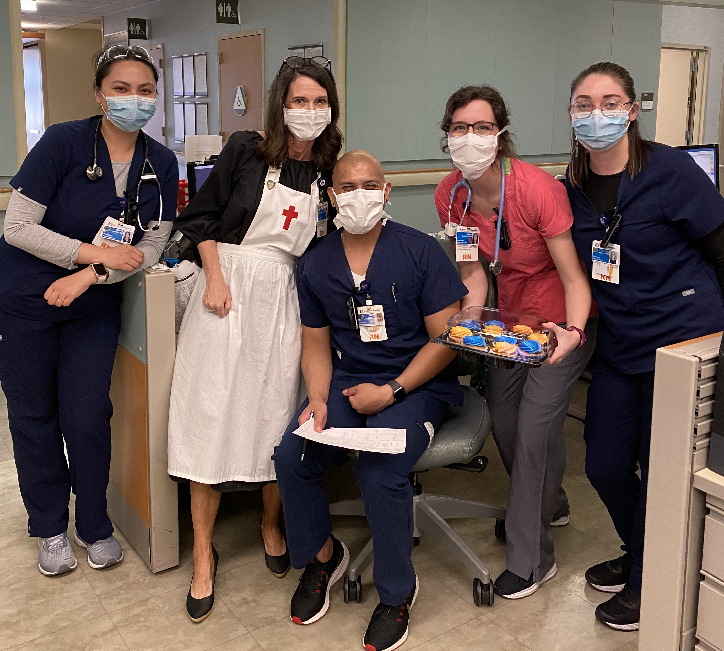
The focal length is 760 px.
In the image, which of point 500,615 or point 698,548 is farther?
point 500,615

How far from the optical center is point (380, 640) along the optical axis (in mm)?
2043

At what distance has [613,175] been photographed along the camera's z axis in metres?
2.06

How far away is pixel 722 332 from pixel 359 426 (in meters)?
1.05

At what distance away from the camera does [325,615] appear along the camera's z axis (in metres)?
2.22

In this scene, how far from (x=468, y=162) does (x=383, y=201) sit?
0.92ft

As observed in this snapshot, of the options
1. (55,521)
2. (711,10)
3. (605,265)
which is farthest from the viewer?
(711,10)

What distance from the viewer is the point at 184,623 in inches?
85.5

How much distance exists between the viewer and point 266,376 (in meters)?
2.27

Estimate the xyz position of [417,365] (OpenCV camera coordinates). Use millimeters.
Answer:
(160, 115, 2182)

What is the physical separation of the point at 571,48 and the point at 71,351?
494 centimetres

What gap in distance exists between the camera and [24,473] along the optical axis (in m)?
2.37

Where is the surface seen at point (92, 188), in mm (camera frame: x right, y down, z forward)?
(-772, -393, 2174)

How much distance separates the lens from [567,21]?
584cm

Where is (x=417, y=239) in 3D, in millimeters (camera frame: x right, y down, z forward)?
(163, -251, 2223)

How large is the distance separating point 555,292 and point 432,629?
1041 millimetres

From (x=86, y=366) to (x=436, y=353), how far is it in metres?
1.06

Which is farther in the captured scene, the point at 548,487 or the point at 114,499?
the point at 114,499

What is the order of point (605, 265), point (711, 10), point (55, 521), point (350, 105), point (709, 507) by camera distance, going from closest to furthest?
point (709, 507)
point (605, 265)
point (55, 521)
point (350, 105)
point (711, 10)

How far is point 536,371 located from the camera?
2.21 meters

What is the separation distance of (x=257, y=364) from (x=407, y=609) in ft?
2.69

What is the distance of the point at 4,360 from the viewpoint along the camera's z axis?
88.4 inches

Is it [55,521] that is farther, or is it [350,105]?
[350,105]
